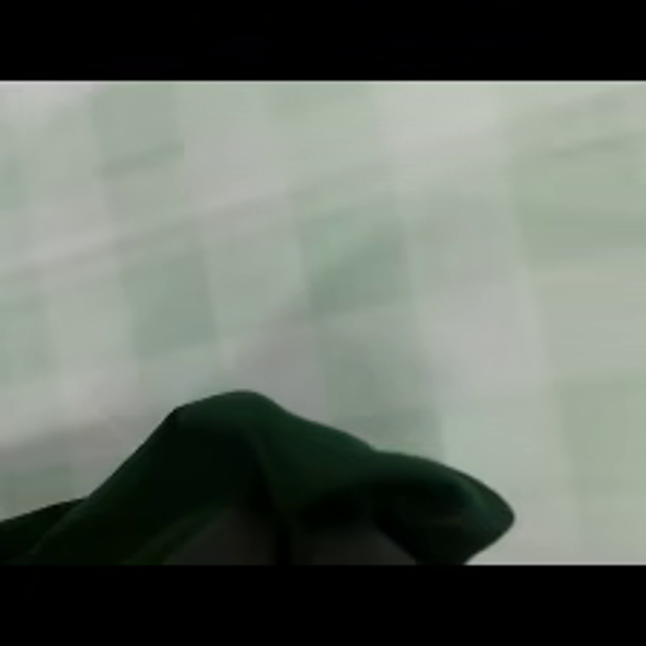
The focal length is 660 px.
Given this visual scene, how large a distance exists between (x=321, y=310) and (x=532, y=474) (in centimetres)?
9.8

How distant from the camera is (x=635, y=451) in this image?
0.223 metres

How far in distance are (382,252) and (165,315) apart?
0.315 ft

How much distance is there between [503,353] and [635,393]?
4.4cm

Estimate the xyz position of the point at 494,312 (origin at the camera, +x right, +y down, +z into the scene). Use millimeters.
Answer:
(78, -17, 240)

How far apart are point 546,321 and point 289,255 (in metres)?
0.100

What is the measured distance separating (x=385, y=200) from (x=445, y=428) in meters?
0.090

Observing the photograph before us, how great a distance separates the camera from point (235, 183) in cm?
27.2

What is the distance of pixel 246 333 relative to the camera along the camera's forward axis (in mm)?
272

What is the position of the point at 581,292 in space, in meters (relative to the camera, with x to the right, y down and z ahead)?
(0.104, -0.023, 0.230)

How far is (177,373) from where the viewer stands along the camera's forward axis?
282mm

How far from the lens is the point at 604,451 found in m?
0.227

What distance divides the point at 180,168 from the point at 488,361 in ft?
0.486

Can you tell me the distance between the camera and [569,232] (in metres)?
0.231

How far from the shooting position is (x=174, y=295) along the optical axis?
0.283 metres

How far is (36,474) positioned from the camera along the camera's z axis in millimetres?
302

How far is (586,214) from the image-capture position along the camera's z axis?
228mm

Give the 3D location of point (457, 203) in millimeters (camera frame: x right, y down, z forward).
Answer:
(66, -58, 246)
